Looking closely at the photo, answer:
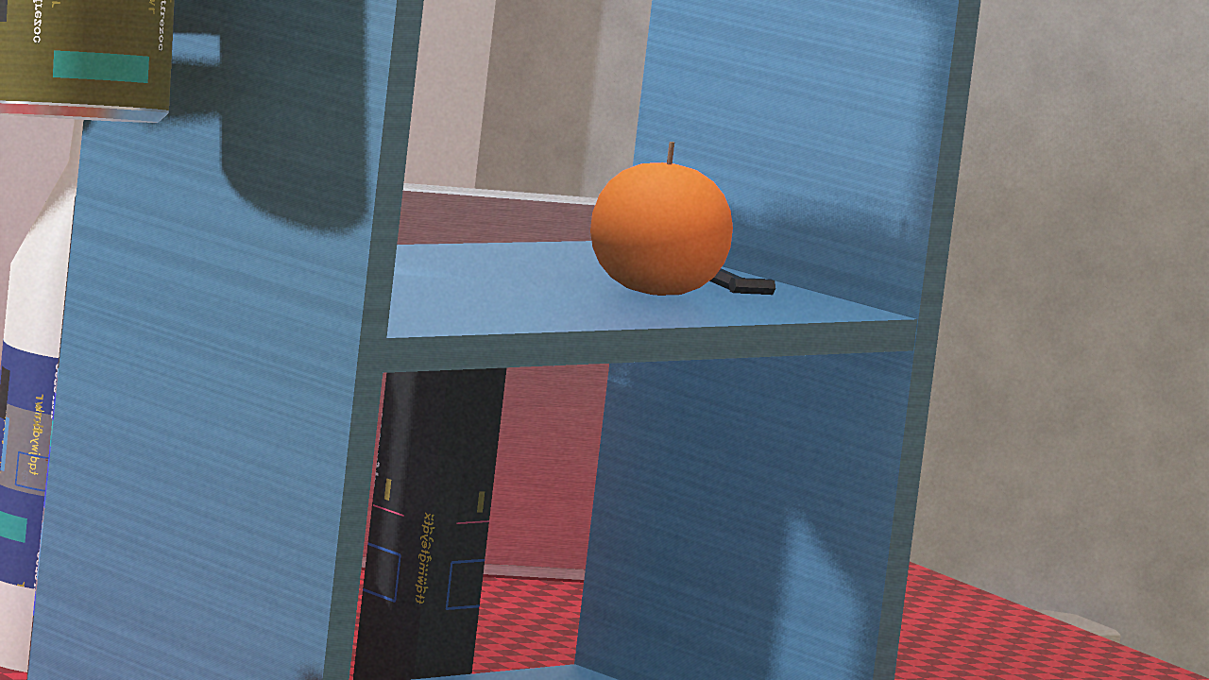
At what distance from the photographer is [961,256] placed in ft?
16.327

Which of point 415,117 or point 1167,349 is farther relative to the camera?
point 1167,349

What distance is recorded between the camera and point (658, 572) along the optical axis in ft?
8.097

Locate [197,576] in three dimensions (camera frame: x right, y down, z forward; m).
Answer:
(-0.172, 0.100, 2.195)

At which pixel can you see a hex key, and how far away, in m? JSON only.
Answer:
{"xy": [743, 283], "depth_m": 2.353}

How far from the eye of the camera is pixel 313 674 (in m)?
2.142

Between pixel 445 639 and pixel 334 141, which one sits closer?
pixel 334 141

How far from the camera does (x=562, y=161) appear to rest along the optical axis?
197.74 inches

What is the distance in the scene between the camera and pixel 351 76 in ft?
6.933

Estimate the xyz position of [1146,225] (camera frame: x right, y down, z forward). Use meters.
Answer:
(0.516, -0.109, 4.945)

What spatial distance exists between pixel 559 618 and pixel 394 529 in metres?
0.238

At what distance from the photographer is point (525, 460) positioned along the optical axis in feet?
8.951

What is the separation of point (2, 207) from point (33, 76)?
1062 millimetres

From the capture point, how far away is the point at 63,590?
2264 mm

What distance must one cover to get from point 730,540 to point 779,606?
0.143ft

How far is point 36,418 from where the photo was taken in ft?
7.913

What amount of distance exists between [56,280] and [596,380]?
0.405m

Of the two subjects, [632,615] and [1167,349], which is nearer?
[632,615]
